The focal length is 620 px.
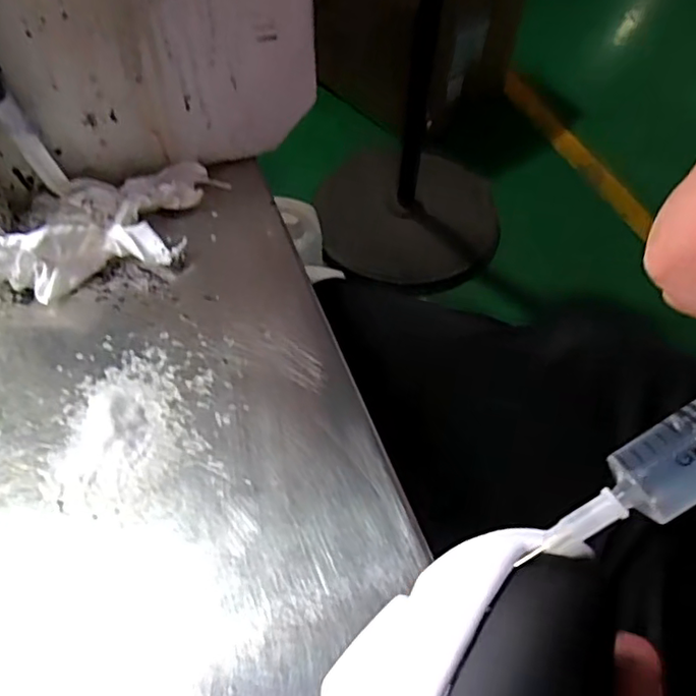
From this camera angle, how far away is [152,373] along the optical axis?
315 mm

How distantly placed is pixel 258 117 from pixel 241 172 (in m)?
0.035

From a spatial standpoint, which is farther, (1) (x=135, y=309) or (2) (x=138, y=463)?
(1) (x=135, y=309)

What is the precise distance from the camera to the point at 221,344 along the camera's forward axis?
1.069ft

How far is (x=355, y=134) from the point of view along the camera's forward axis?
1.501 metres

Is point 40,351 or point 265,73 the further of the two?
point 265,73

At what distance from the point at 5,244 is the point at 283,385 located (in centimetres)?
16.5

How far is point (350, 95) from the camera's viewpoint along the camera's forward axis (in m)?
1.500

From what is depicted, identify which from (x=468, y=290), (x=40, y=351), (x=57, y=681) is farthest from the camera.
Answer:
(x=468, y=290)

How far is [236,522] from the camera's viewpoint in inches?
10.75

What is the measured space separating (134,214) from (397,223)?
102.7cm

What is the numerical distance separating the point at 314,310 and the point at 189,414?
0.090 metres

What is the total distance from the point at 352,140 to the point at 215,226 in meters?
1.195

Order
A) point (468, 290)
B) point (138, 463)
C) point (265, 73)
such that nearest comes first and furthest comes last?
point (138, 463) → point (265, 73) → point (468, 290)

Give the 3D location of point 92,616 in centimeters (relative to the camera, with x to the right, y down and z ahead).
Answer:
(-10.7, 11.3, 25.1)

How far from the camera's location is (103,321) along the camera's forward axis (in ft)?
1.096

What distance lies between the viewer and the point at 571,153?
5.158 feet

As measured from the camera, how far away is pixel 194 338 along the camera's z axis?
12.91 inches

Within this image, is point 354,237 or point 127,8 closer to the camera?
point 127,8

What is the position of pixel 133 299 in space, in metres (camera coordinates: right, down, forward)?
(-0.121, -0.027, 0.344)

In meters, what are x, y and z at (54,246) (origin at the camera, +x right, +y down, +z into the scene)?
(-0.157, -0.054, 0.325)

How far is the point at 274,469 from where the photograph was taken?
0.287 metres

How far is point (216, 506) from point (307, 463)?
4.6cm
